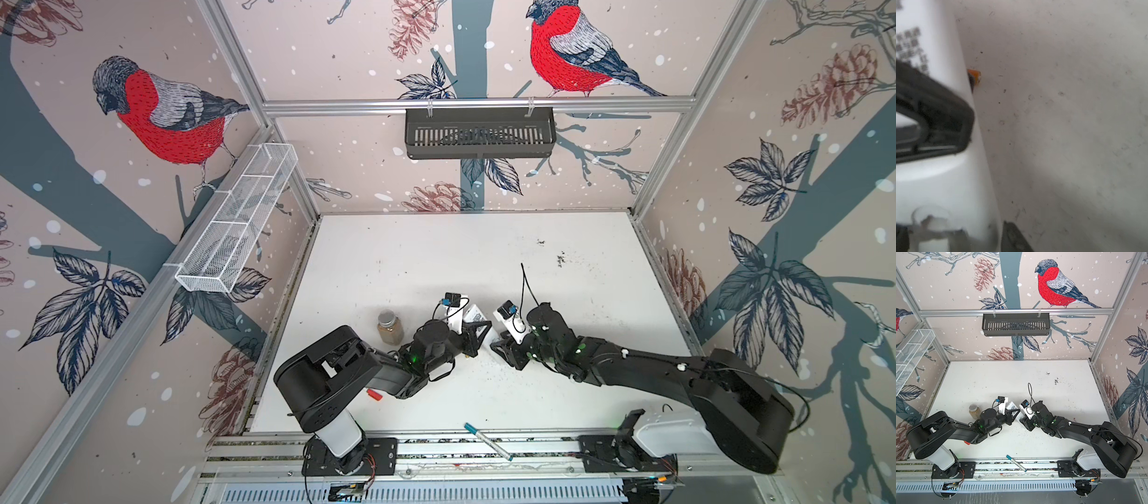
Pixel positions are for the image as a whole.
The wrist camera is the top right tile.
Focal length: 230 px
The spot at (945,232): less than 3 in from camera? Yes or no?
No

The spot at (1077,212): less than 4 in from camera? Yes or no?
No

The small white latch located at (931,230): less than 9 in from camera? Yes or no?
Yes

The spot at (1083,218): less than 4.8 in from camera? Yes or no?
No

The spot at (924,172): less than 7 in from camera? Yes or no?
Yes

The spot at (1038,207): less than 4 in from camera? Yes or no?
No

